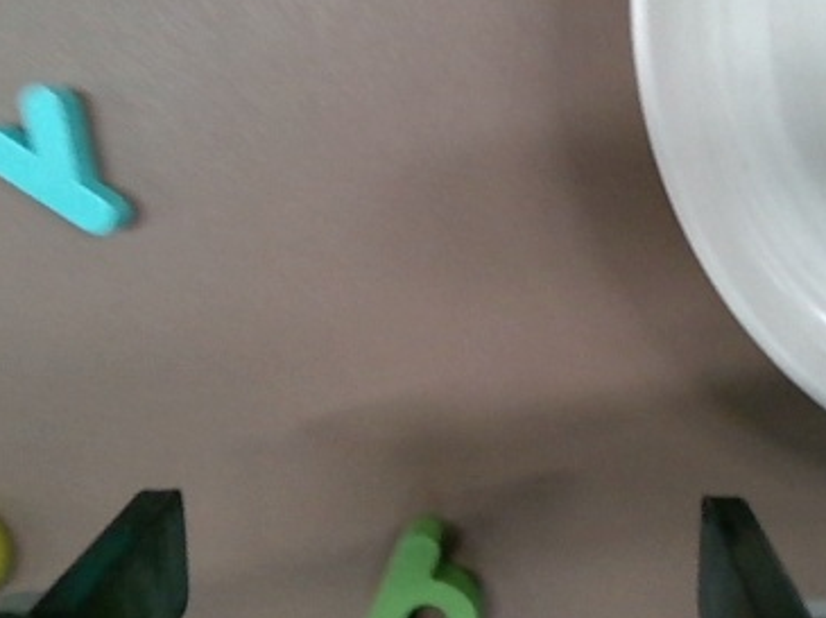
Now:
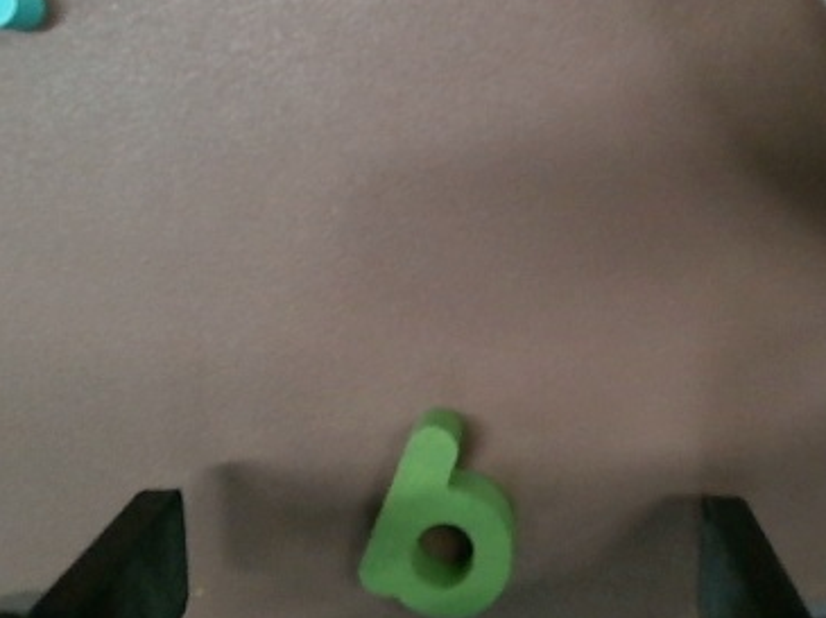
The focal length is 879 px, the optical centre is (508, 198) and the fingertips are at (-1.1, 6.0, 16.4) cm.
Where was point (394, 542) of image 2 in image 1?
[387, 616]
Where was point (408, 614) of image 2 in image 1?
out of view
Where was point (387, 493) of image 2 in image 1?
[382, 580]
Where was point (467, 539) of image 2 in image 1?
[445, 617]
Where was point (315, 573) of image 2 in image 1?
out of view
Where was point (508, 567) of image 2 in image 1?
out of view
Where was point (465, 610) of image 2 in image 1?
out of view
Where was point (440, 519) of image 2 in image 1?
[424, 601]
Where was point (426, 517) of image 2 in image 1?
[413, 599]
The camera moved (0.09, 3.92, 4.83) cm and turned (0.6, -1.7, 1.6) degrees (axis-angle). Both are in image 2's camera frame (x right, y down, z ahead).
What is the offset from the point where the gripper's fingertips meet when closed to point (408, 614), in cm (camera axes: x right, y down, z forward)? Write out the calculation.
Same point in image 1: out of view, so can't triangulate
Depth ≈ 15.6 cm
Right of the camera = (x − centre x) × depth / focal length = (408 − 508) × 15.6 / 879 = -1.8 cm
Down from the camera = (y − centre y) × depth / focal length = (614 − 198) × 15.6 / 879 = 7.4 cm
Offset = (right, down, depth) − fingertips = (-1.8, 7.4, 15.6) − (-1.1, 6.0, 16.4) = (-0.7, 1.4, -0.8) cm
Between the fingers? maybe
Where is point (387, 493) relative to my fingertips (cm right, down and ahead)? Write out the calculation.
Same point in image 1: (382, 580)
Lens distortion: small
Corrected for the turn = (382, 580) rotated by (-0.6, 1.7, -1.6) degrees = (419, 593)
Shift in y = 593 − 493 = 100 px
Pixels from centre = 593 − 198 = 395 px
Depth = (focal length × move down − pixels from centre × move ahead) / shift = (879 × 3.92 − 395 × 4.83) / 100 = (3445.68 − 1907.85) / 100 = 1537.83 / 100 = 15.4 cm
Right of the camera = (x − centre x) × depth / focal length = (387 − 508) × 15.4 / 879 = -2.1 cm
Down from the camera = (y − centre y) × depth / focal length = (493 − 198) × 15.4 / 879 = 5.2 cm
Offset = (right, down, depth) − fingertips = (-2.1, 5.2, 15.4) − (-1.1, 6.0, 16.4) = (-1.0, -0.8, -1.0) cm
Between the fingers? yes
